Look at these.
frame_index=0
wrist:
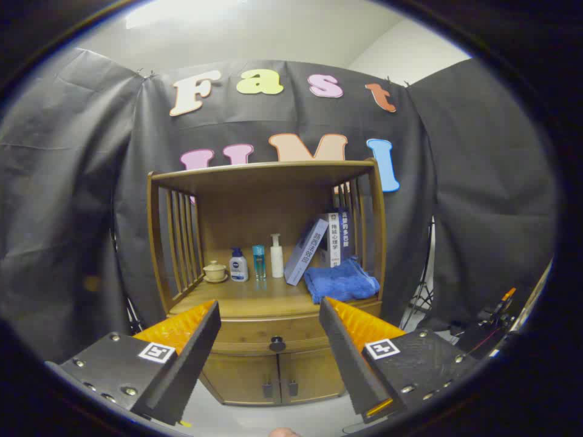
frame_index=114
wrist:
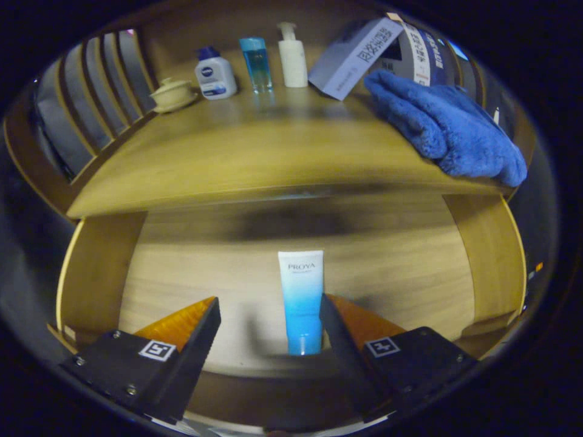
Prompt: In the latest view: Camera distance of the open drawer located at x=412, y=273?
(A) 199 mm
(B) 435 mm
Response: (A) 199 mm

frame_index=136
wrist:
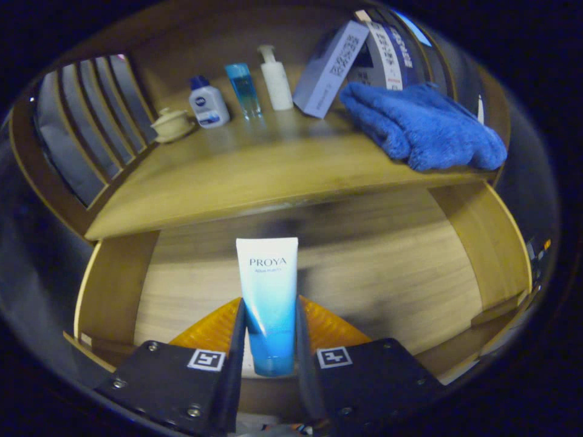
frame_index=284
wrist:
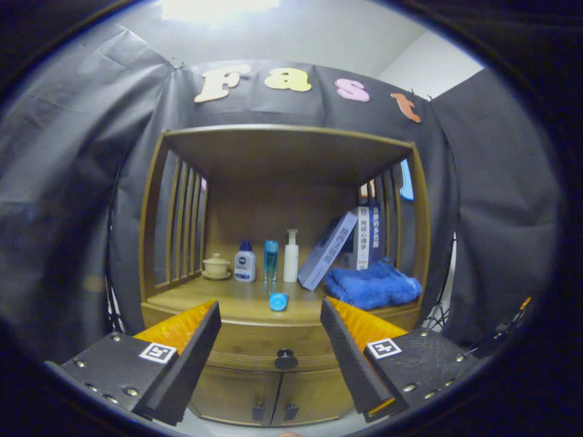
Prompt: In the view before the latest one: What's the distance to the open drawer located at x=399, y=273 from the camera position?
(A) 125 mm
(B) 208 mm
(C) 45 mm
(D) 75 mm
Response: (B) 208 mm

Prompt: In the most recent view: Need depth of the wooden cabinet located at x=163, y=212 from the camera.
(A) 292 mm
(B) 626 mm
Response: (B) 626 mm

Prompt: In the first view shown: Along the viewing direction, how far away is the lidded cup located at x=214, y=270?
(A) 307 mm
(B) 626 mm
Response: (B) 626 mm

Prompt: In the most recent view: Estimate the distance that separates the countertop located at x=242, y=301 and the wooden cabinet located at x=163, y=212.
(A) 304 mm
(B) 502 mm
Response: (B) 502 mm

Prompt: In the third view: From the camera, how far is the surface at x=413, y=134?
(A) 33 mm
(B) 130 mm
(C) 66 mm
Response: (B) 130 mm

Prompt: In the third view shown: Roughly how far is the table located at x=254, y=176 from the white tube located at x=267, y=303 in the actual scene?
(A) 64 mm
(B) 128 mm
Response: (B) 128 mm

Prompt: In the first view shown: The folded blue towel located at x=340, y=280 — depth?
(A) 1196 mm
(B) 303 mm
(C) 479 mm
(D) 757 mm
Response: (C) 479 mm

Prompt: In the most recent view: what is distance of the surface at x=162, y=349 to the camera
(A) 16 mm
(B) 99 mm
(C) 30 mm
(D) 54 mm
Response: (D) 54 mm

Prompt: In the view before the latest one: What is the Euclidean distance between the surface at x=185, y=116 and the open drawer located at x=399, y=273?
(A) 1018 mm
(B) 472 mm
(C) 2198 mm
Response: (B) 472 mm

